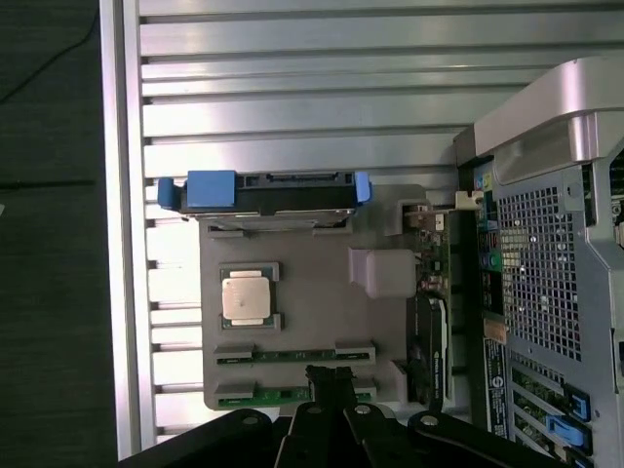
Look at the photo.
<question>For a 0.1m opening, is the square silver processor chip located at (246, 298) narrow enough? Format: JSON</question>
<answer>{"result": true}</answer>
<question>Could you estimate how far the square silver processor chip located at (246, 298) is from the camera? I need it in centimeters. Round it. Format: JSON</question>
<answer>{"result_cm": 35}</answer>
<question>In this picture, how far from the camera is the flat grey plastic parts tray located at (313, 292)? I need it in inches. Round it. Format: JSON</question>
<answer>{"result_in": 14}</answer>
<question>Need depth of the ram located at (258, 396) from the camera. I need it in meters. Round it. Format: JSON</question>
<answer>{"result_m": 0.35}</answer>
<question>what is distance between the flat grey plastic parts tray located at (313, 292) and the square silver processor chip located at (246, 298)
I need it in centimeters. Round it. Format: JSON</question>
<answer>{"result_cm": 6}</answer>
